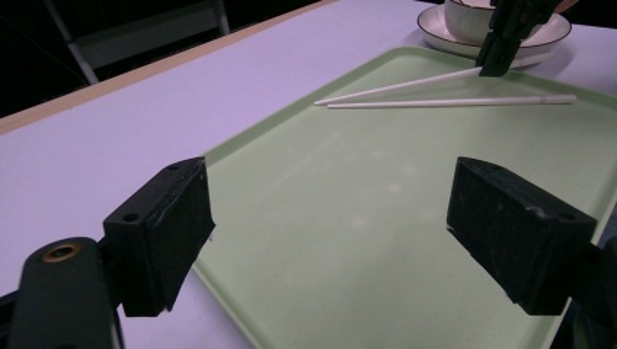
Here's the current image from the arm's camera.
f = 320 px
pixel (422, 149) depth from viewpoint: 0.28 metres
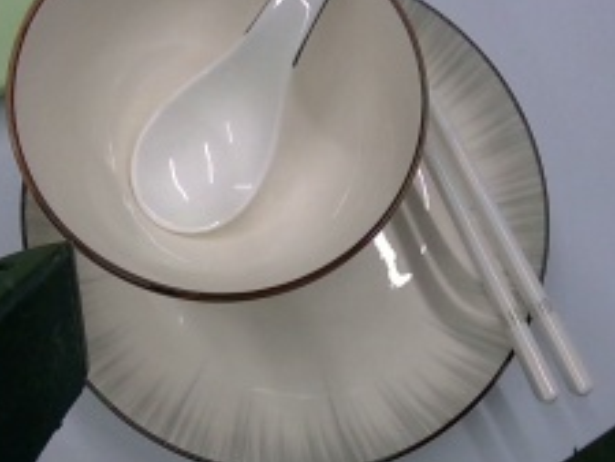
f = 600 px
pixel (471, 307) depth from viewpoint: 0.22 metres
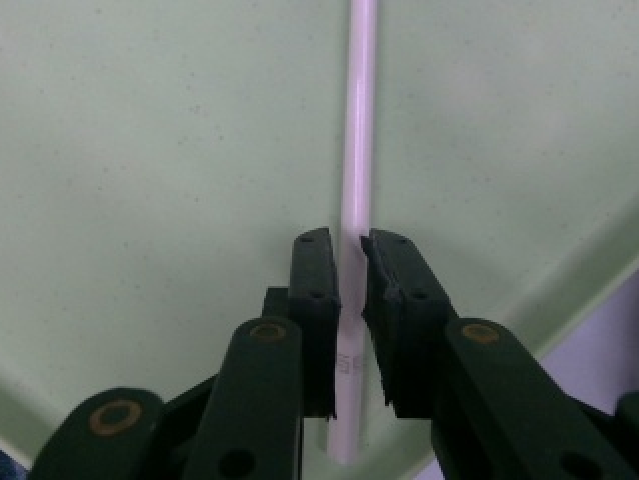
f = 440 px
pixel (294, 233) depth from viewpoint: 0.12 metres
